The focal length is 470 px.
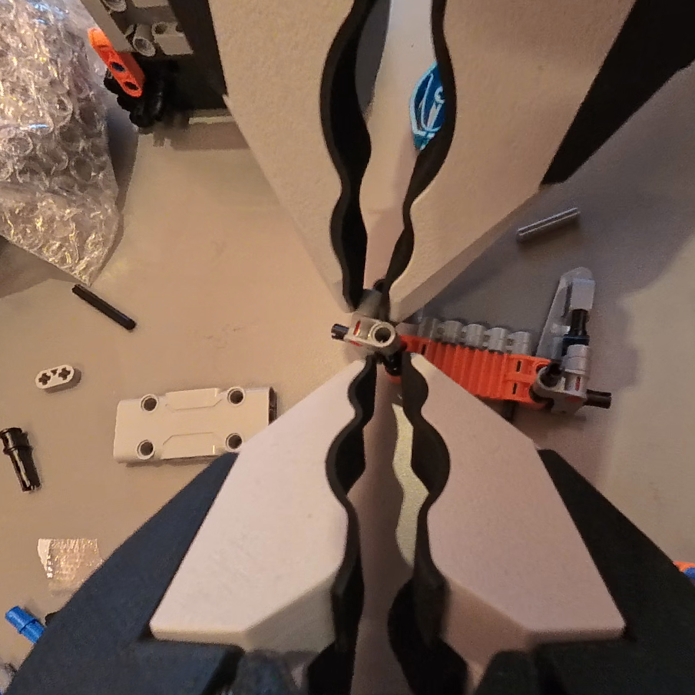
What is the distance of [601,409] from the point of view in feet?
0.489

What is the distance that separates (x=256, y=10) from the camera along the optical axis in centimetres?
8.3

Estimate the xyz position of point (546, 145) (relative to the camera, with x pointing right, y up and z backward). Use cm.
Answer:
(3.4, 3.3, -8.2)

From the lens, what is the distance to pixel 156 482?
0.564ft

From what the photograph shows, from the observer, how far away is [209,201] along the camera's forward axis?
0.214m

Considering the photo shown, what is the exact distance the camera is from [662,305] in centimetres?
15.8

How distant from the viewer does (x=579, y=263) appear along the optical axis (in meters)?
0.170

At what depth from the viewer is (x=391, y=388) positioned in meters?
0.168

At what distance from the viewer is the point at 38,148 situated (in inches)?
7.61

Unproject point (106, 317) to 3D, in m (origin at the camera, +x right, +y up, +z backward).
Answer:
(-0.094, 0.009, -0.203)

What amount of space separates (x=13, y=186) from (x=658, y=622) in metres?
0.225

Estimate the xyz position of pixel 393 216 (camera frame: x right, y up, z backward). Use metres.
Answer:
(0.020, 0.049, -0.194)

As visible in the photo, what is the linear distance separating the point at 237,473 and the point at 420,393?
0.157 ft

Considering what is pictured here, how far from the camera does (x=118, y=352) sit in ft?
0.641

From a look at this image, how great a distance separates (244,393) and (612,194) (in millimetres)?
154
